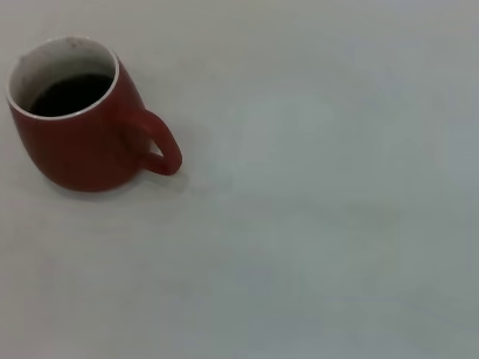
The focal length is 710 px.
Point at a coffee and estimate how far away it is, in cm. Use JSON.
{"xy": [69, 96], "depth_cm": 54.4}
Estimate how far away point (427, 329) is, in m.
0.519
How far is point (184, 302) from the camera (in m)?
0.527
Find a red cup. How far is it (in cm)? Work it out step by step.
Location: (90, 150)
Edge pixels: (34, 160), (135, 88)
Size in pixels = √((135 − 34)² + (160 − 88)²) = 124 px
Actual size ≈ 9.4 cm
Distance from the camera = focal length × actual size / size in pixels = 710 × 9.4 / 124 = 53.8 cm
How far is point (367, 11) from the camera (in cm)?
67.7
